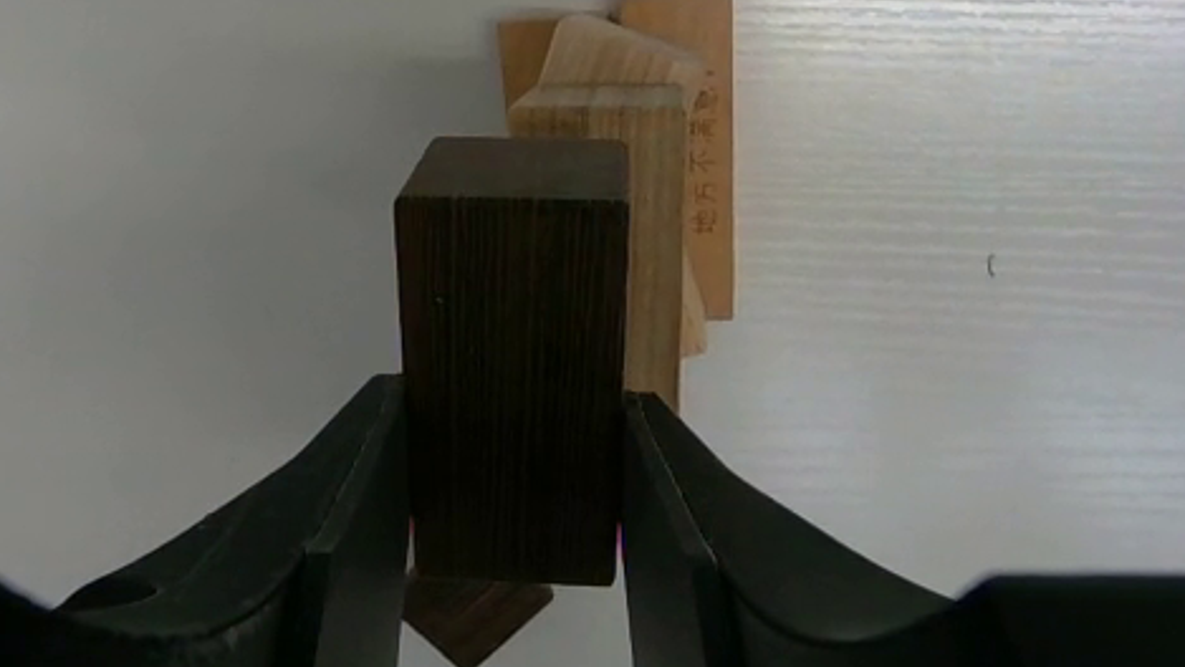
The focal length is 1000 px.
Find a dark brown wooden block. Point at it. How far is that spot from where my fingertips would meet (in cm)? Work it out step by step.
Where the fingertips would meet: at (509, 407), depth ≈ 14.9 cm
Dark brown wooden block: at (514, 226), depth ≈ 12.6 cm
Ahead = object depth - fingertip depth = 12.6 - 14.9 = -2.3 cm
Right of the fingertips ≈ 0.1 cm
Down from the fingertips ≈ -2.6 cm
Total distance = sqrt(ahead^2 + right^2 + down^2) = sqrt((-2.3)^2 + 0.1^2 + (-2.6)^2) = 3.5 cm
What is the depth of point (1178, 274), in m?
0.228
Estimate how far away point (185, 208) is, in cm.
26.0
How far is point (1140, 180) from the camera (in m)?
0.223
